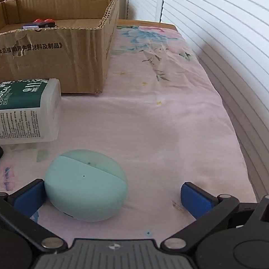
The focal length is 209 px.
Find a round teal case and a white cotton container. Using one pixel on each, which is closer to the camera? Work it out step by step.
Round teal case: pixel (88, 189), depth ~ 11.2 cm
White cotton container: pixel (15, 110), depth ~ 14.4 cm
Depths: 11.2 < 14.4
Closer: round teal case
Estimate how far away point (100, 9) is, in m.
0.354
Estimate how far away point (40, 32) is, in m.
0.163
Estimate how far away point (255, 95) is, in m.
0.309
